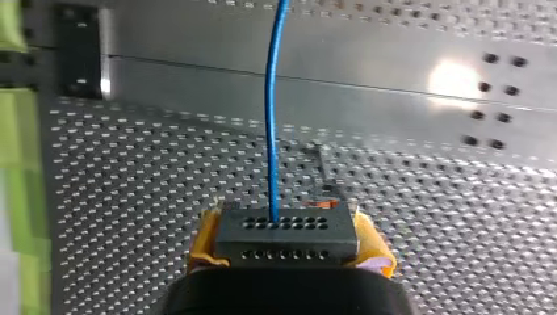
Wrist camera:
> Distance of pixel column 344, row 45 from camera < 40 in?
Yes
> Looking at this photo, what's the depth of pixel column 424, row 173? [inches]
Roughly 18.2 in
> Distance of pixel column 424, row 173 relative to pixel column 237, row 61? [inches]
Roughly 9.9 in
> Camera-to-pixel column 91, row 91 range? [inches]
Roughly 17.5 in
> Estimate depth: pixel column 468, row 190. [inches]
Roughly 18.3 in
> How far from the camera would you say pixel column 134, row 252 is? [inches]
Roughly 20.1 in
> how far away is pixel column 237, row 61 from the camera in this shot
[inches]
Roughly 17.1 in
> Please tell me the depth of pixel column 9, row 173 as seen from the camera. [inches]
Roughly 19.1 in
